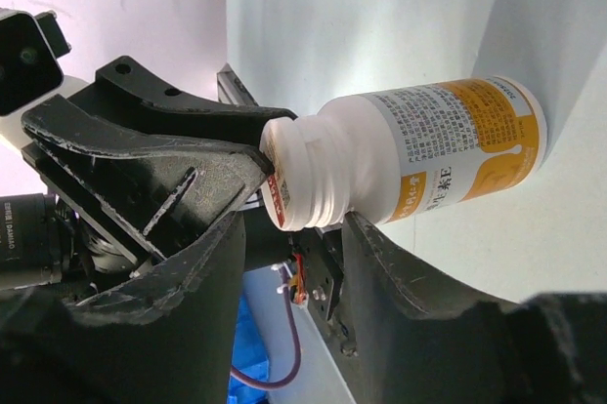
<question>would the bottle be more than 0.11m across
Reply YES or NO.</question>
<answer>NO</answer>
